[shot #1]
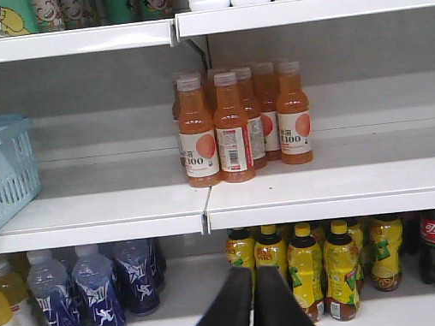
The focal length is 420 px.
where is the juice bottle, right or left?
Right.
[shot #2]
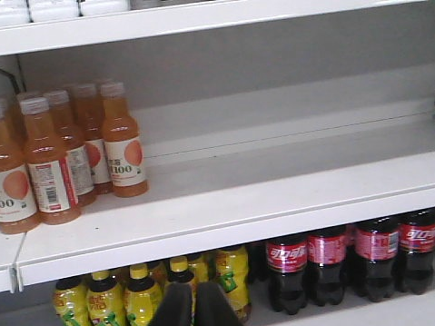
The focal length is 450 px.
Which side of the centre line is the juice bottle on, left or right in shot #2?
Left.
